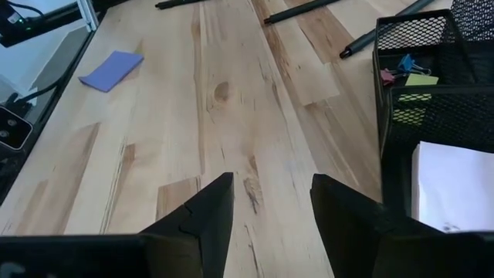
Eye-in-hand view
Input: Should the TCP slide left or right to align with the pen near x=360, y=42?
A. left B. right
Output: B.
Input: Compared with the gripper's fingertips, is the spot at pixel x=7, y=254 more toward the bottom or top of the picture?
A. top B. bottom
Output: B.
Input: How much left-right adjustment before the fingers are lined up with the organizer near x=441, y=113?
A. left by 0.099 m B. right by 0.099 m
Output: B.
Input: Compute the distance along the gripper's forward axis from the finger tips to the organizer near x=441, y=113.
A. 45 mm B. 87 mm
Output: A.
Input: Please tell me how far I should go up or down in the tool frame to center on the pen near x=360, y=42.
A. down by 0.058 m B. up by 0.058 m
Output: B.
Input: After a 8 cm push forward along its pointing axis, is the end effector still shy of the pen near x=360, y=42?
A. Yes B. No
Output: A.
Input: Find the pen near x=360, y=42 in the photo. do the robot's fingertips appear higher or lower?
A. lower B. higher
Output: A.
